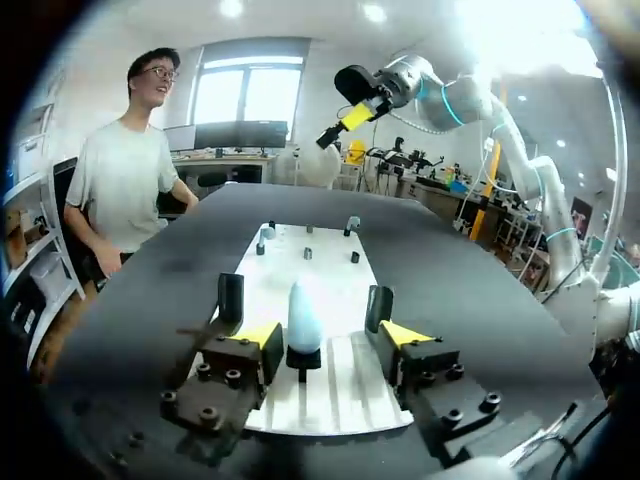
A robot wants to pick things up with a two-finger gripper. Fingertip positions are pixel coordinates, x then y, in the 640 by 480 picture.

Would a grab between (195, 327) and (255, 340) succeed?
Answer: No

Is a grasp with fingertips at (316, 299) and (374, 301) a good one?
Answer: No

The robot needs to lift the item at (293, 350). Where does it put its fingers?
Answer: [[269, 335], [336, 338]]

